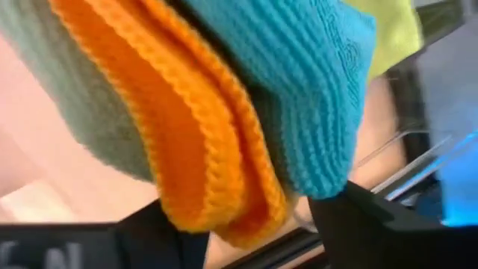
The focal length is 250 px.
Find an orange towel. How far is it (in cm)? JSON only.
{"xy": [180, 89], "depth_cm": 5.5}
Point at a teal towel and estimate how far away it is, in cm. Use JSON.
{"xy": [299, 42], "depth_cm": 5.8}
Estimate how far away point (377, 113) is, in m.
0.261
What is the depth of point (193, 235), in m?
0.075
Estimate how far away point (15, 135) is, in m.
0.197
